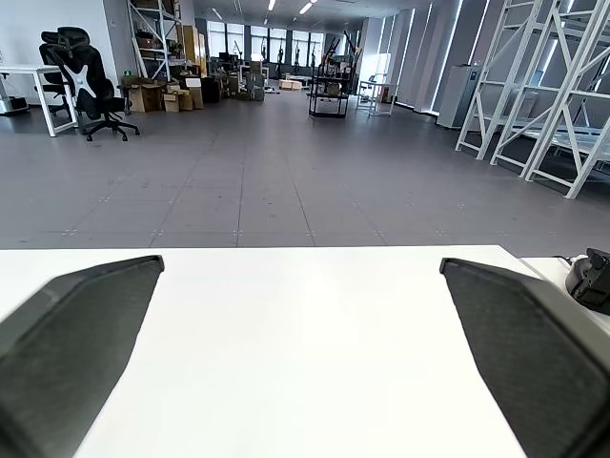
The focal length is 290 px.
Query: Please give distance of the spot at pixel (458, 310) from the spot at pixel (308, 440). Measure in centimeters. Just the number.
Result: 18.7
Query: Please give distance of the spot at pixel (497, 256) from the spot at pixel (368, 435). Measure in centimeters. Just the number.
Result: 38.1
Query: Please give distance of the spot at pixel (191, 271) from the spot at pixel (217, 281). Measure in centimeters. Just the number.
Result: 3.9
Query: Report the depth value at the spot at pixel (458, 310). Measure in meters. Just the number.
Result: 0.090
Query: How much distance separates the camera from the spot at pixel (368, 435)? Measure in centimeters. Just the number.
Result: 22.6
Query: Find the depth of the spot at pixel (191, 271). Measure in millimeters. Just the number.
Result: 361
